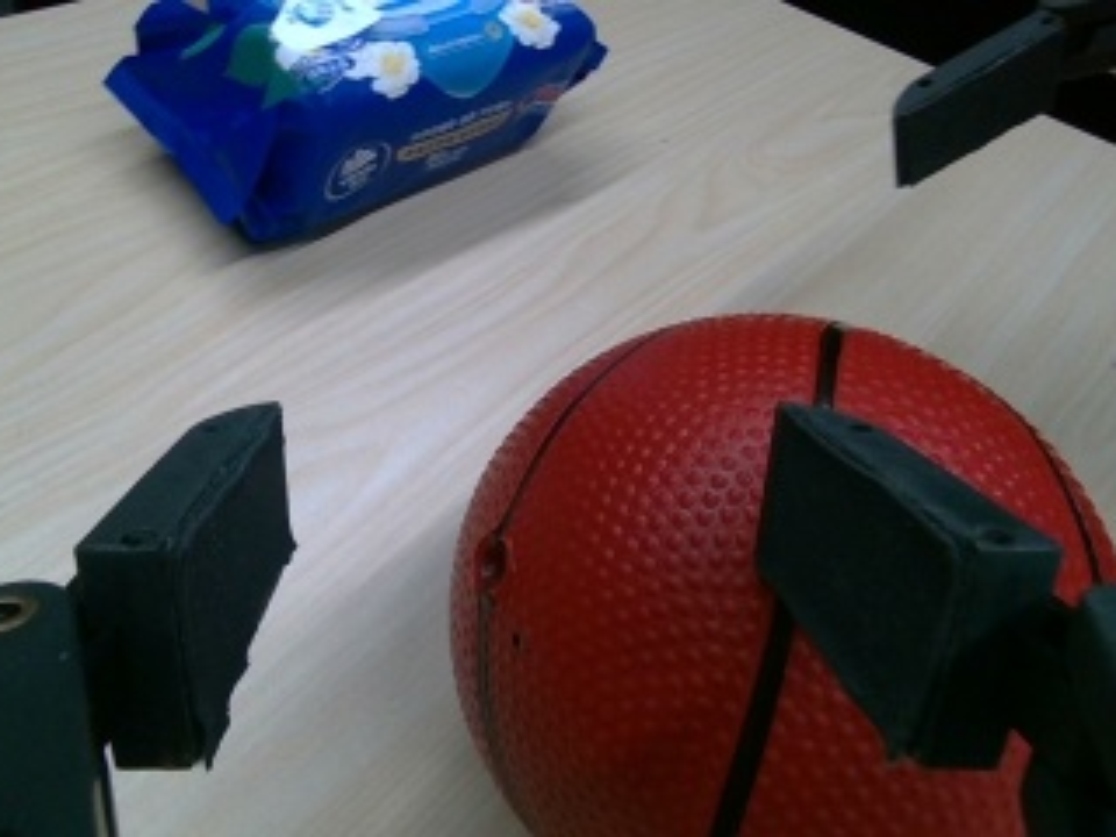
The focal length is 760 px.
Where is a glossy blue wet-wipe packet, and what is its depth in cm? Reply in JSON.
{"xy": [319, 102], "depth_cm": 26.8}
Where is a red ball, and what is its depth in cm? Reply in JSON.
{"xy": [615, 646], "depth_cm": 11.3}
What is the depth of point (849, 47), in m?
0.522
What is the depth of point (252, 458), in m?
0.089
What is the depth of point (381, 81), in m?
0.279
